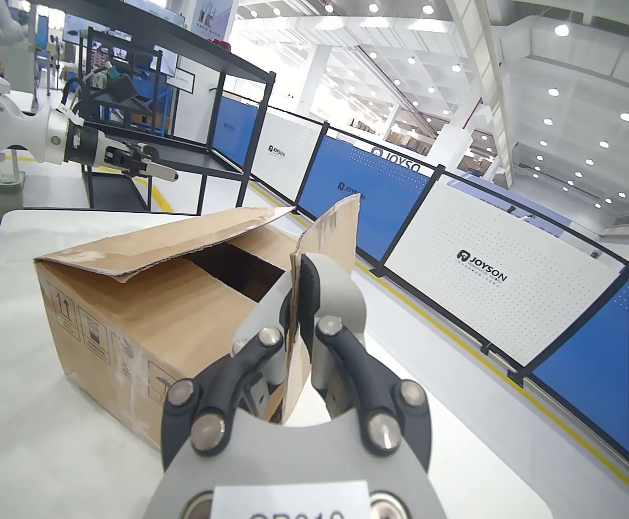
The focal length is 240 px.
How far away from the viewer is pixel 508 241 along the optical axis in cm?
178.8

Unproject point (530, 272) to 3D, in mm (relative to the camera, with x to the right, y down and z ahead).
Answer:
(1743, 58, 1705)

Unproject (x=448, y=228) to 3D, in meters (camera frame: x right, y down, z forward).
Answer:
(1.309, -0.313, 2.087)

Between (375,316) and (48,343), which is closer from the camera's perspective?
(48,343)

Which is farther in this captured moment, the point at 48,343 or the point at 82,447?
the point at 48,343

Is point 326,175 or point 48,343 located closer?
point 48,343

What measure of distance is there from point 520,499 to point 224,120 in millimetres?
4562

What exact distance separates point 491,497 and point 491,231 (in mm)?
2088

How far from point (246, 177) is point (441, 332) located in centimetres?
192.3

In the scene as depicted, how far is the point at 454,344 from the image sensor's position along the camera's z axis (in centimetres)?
186.3

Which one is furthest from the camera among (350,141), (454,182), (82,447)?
(350,141)

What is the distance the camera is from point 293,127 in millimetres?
3082

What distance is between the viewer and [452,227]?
2065 millimetres

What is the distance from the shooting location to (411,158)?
2.269 metres

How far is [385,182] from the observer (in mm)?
2457

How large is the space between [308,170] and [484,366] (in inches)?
108.14

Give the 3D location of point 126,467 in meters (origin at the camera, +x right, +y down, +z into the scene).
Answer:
(-0.172, 0.197, 0.224)

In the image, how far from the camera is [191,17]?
280.3 cm

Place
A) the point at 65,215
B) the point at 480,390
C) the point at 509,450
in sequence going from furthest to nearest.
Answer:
1. the point at 480,390
2. the point at 509,450
3. the point at 65,215

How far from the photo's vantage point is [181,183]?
2489mm

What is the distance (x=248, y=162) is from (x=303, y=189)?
2.378m

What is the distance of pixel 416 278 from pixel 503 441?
4.525ft

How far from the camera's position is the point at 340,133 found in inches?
112.90
